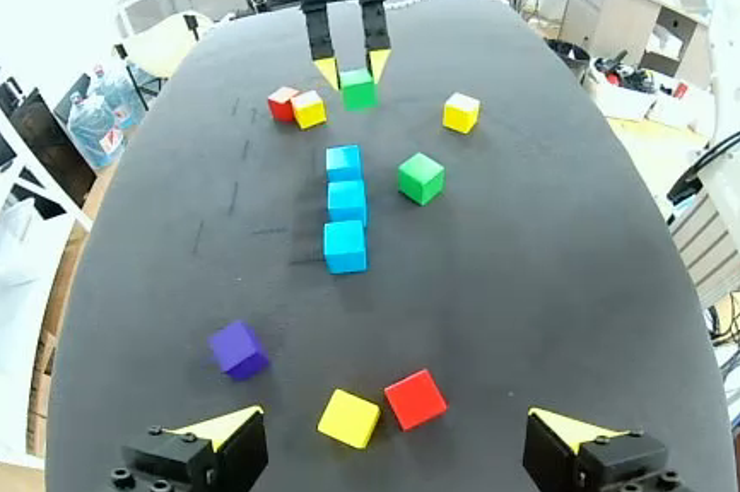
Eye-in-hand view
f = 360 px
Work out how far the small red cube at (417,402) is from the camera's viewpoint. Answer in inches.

around 8.6 inches

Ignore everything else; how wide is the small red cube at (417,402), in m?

around 0.032 meters

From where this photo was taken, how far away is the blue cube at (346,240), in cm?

around 27.4 centimeters

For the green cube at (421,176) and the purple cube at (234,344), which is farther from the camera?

the green cube

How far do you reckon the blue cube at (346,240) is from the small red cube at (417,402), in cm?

around 13.2 centimeters

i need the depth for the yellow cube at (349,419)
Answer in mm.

around 212 millimeters

